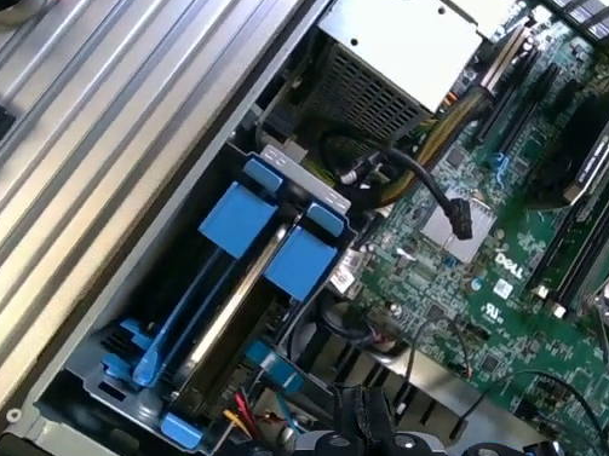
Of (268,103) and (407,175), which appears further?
(407,175)

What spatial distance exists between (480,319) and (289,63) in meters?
0.246

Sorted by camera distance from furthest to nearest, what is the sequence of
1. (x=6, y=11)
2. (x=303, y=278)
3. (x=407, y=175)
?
(x=6, y=11) > (x=407, y=175) > (x=303, y=278)

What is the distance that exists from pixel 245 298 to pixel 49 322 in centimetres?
21.1

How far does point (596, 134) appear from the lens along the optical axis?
30.5 centimetres

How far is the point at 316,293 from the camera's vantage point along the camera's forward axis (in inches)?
8.19

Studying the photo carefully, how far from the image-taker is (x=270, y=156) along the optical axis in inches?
8.03

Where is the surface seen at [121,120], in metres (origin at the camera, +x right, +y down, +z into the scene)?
(-0.134, -0.079, 0.353)

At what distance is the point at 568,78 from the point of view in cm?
37.6

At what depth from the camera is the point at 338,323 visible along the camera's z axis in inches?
13.57

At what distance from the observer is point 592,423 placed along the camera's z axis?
335 mm

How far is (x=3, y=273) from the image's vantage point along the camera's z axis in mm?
339

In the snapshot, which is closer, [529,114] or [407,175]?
[407,175]

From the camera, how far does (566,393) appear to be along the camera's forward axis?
35.2cm

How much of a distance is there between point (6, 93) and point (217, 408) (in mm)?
287

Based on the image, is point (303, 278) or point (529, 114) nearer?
point (303, 278)

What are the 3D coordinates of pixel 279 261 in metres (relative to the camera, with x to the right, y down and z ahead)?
(-0.011, 0.014, 0.204)

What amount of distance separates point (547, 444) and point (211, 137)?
22.5cm

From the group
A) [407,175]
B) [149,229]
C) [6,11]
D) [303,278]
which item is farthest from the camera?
[6,11]

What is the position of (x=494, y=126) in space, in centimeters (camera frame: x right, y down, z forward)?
(14.6, -7.8, 36.0)

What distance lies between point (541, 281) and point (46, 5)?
420 mm

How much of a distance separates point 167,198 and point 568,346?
13.27 inches

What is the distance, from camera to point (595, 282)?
37.1cm
